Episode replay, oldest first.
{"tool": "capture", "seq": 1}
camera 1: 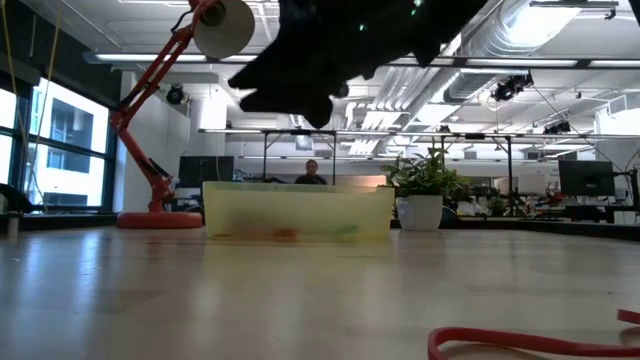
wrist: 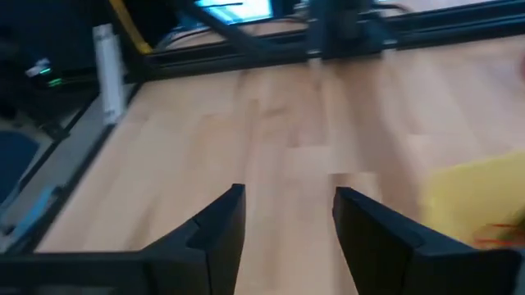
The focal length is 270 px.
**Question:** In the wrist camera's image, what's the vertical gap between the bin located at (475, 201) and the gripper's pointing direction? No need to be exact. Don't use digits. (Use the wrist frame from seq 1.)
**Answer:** down by five centimetres

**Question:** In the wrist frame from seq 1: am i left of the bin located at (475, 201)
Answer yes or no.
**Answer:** yes

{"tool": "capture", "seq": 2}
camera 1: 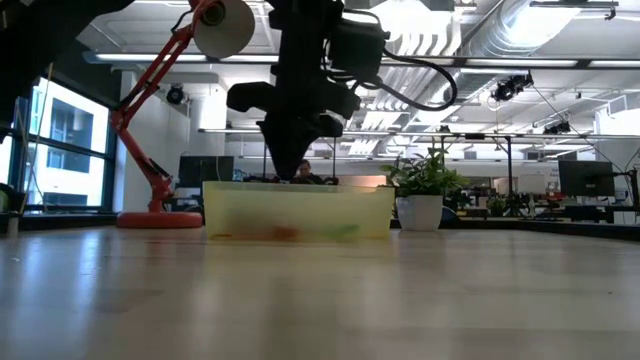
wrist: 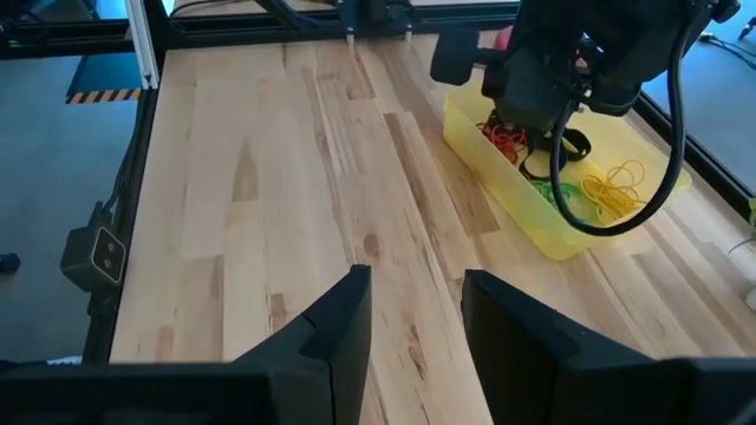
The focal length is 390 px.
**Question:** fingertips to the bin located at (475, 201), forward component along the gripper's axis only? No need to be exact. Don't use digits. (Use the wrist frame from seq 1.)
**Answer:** eight centimetres

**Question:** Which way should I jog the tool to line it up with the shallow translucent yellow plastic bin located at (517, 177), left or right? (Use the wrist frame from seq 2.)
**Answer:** right

